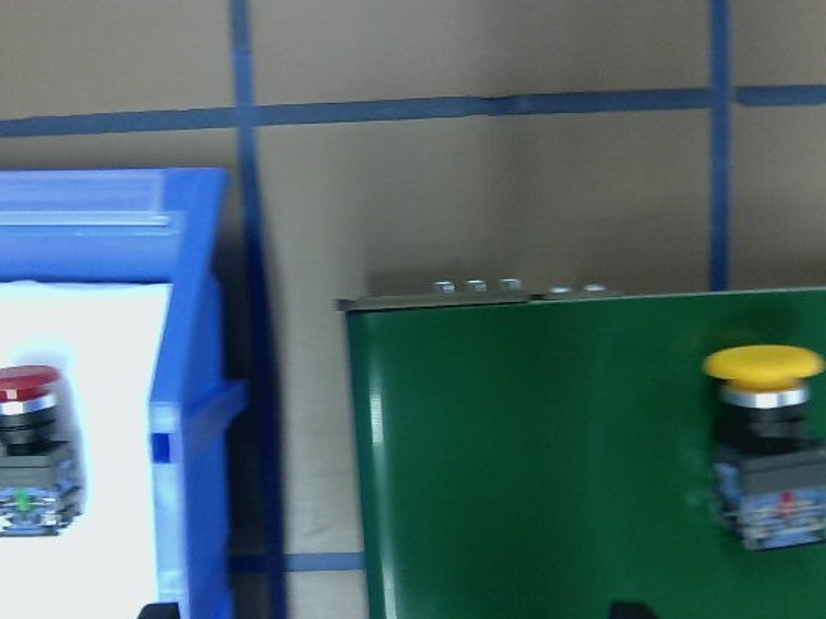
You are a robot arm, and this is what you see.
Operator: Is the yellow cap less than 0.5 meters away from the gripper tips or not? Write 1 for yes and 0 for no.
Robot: 1
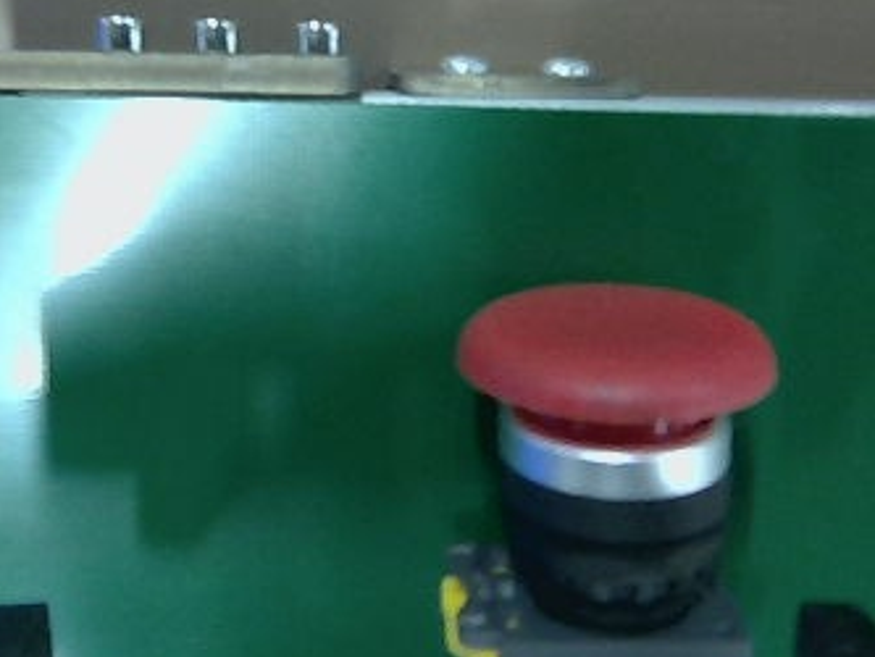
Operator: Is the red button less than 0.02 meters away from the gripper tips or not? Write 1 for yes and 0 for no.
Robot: 0
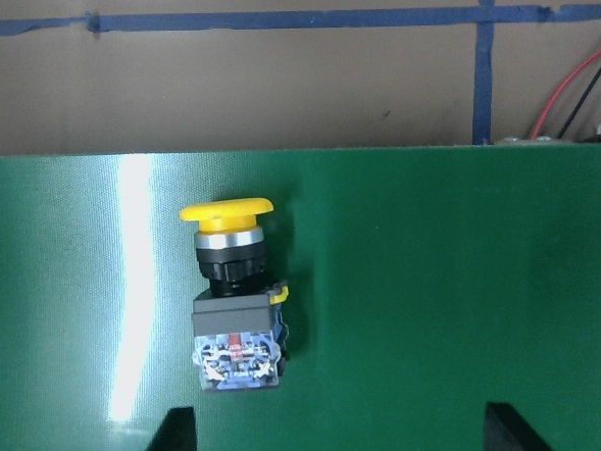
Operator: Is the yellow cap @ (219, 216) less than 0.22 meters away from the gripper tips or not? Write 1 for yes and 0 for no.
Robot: 1
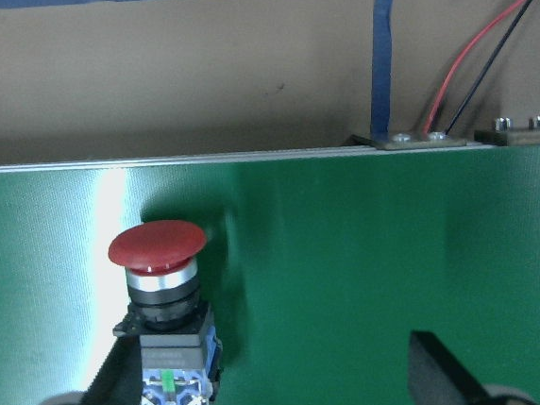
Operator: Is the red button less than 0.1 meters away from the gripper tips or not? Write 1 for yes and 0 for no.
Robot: 1
